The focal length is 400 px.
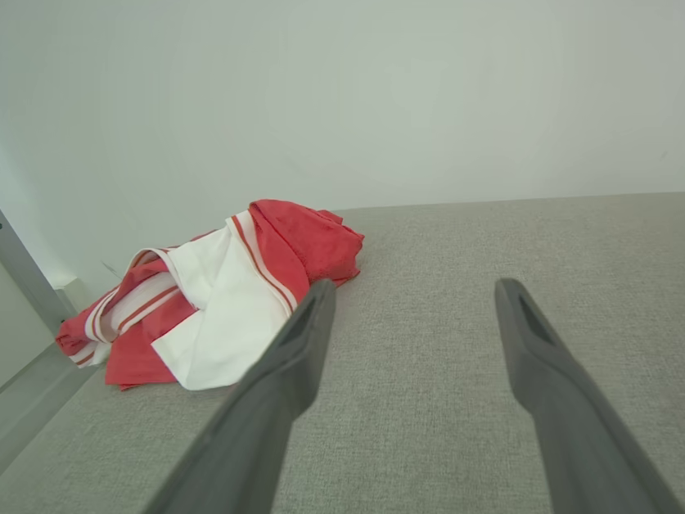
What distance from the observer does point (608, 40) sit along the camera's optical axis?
1.625 ft

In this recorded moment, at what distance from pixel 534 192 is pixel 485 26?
0.832 feet

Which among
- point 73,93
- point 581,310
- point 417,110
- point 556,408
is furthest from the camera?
point 73,93

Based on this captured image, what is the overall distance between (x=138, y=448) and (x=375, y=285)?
20.0 cm

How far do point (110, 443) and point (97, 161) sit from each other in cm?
67.3

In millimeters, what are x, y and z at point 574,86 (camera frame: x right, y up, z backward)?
(329, 247, -531)

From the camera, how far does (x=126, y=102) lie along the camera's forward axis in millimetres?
736

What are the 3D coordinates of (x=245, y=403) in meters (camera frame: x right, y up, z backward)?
(-0.017, -0.026, -0.072)

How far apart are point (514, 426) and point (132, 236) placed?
84.3 cm

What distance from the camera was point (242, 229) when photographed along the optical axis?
1.043ft

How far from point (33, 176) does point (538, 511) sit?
1012 mm

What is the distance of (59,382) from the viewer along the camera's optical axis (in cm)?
91.6

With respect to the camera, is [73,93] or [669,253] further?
[73,93]

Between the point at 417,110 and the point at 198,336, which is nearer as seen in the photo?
the point at 198,336

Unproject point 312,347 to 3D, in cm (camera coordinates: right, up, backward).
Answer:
(-0.6, -1.9, -8.7)

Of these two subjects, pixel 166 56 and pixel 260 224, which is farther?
pixel 166 56

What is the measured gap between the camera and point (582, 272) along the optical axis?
0.29 m

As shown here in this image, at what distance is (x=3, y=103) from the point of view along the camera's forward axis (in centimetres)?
80.4

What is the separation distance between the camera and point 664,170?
0.54 meters

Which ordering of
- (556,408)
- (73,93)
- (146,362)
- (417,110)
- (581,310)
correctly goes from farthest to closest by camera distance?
(73,93) > (417,110) > (146,362) > (581,310) > (556,408)

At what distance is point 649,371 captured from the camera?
0.20 metres

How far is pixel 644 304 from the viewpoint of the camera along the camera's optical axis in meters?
0.24

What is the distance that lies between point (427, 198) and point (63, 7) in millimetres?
649
